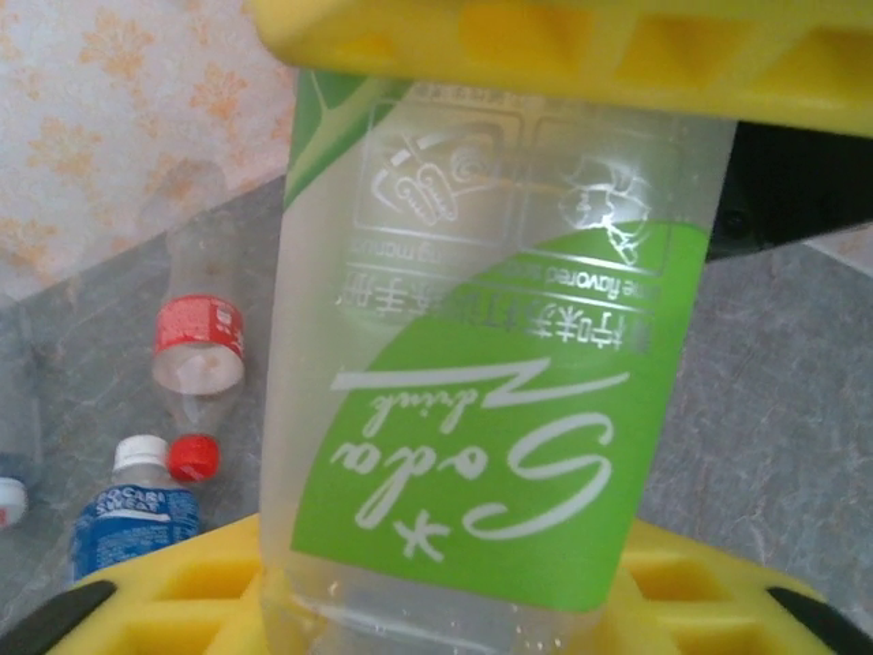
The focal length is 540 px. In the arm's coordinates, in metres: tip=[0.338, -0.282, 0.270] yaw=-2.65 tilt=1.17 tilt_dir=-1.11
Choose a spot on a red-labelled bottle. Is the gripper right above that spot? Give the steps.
Red-labelled bottle: pixel (198, 343)
Where the gripper would land: (436, 527)
Error right in the picture ≈ -0.154 m
Error up in the picture ≈ 0.198 m
Picture right, in the arm's axes = (cos(yaw), sin(yaw)) = (cos(-2.65), sin(-2.65)) = (-0.882, -0.472)
Picture up, in the arm's axes = (-sin(yaw), cos(yaw)) = (0.472, -0.882)
Move = error right × picture right + error up × picture up = -0.154 × (-0.882, -0.472) + 0.198 × (0.472, -0.882) = (0.229, -0.102) m
New position = tip + move = (0.338, -0.282) + (0.229, -0.102) = (0.567, -0.384) m
Distance to move = √(0.229² + (-0.102)²) = 0.251 m
Lined up (within 0.02 m)? 0.251 ≥ 0.02, so no
